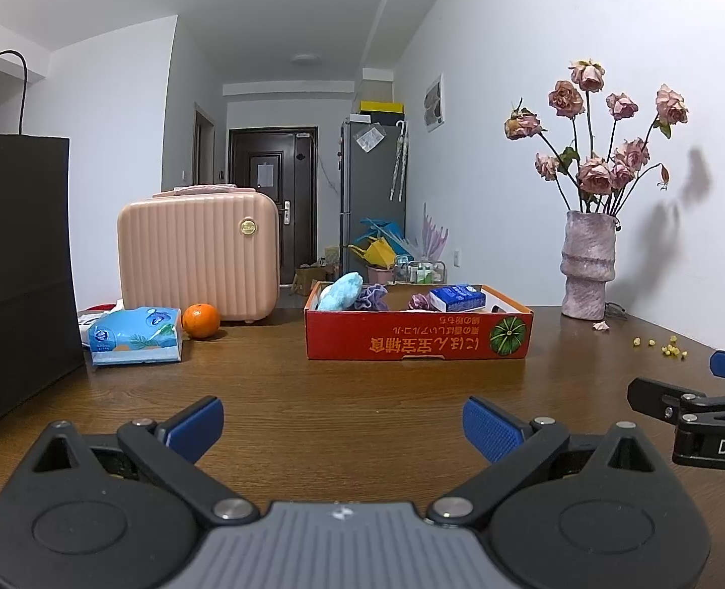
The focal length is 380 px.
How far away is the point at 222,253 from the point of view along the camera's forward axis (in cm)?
62.1

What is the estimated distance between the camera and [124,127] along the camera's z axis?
2309 mm

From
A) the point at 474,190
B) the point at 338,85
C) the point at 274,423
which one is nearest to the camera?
the point at 274,423

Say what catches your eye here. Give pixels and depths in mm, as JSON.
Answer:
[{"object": "dark door", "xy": [299, 183], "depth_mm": 4762}]

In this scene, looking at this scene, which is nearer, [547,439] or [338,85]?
[547,439]

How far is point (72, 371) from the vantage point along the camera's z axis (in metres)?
0.404

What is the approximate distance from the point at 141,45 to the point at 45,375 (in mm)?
3140

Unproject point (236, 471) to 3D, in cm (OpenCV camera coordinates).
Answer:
(-10.0, 14.1, 26.5)

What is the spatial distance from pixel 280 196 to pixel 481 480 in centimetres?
499.1

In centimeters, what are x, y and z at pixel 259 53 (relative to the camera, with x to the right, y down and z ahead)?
(-104.4, -253.2, 324.7)

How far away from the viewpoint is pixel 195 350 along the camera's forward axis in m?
0.525

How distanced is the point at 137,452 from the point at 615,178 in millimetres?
829

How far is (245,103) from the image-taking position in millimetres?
4337

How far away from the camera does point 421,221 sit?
2.794 meters

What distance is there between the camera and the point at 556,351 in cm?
55.2

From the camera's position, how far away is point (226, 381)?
0.429 m

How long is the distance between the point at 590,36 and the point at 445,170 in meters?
1.470

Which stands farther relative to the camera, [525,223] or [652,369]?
[525,223]
